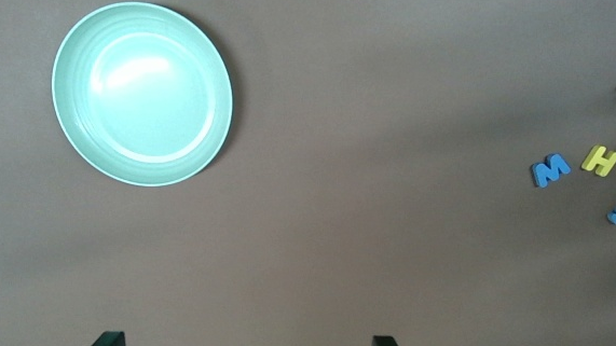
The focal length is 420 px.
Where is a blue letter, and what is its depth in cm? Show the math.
Location: (548, 170)
Opposite edges: (534, 179), (564, 160)
Size in the image = √((564 - 534)² + (179 - 160)²) = 36 px
Actual size ≈ 4.1 cm
Depth = focal length × actual size / size in the image = 420 × 4.1 / 36 = 47.8 cm
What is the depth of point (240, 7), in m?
0.45
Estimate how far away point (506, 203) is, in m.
0.53
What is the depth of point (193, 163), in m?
0.49
